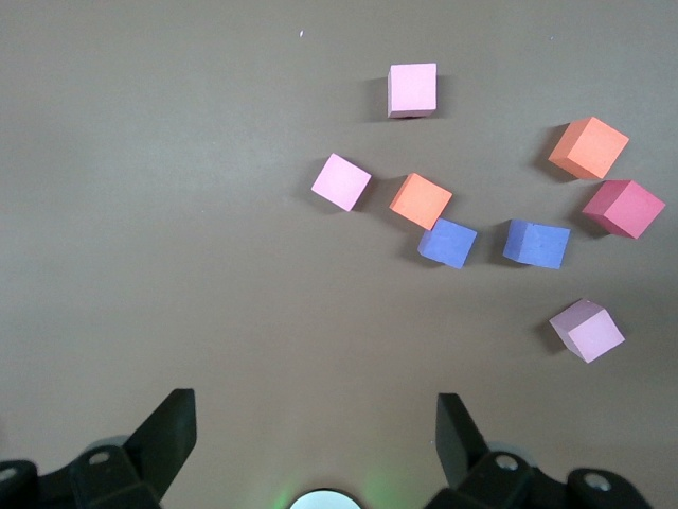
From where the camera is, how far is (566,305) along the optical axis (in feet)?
2.14

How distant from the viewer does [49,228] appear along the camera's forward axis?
666 millimetres

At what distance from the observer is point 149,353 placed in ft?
2.29

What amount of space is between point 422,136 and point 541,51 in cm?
20.7

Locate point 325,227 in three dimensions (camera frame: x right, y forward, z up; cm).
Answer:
(-2.6, 64.8, 5.0)

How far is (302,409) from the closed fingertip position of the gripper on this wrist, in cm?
57.8

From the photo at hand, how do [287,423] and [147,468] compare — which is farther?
[287,423]

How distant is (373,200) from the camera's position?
63.7 centimetres

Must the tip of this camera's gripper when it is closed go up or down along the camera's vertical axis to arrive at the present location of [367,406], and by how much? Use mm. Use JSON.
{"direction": "down", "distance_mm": 189}

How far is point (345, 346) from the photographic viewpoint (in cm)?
68.1

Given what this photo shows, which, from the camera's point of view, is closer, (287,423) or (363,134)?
(363,134)

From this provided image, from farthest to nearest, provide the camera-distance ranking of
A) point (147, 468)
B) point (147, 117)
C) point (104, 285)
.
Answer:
point (104, 285) > point (147, 117) > point (147, 468)

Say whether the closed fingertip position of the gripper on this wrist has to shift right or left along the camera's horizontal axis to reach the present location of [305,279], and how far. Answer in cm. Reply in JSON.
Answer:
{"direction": "left", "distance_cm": 4.9}

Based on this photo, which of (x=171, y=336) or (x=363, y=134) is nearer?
(x=363, y=134)

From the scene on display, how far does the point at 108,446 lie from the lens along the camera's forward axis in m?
0.11

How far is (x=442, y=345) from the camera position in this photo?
67.3 centimetres

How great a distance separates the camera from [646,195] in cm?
56.2

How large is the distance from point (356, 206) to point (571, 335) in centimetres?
37.4

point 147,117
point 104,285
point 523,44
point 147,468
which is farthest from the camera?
point 104,285

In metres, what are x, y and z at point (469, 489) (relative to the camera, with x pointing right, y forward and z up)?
(0.029, 0.092, -0.052)

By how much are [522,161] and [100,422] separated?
32.96 inches

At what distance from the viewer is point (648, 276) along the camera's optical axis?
64.0 centimetres

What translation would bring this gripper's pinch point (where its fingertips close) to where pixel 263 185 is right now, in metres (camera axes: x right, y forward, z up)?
(-0.113, 0.476, 0.177)

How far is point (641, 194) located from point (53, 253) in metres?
0.90

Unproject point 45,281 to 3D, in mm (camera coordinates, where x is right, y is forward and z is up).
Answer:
(-499, 683, -38)

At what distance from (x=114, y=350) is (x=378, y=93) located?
0.61 metres

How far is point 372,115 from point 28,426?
0.81 meters
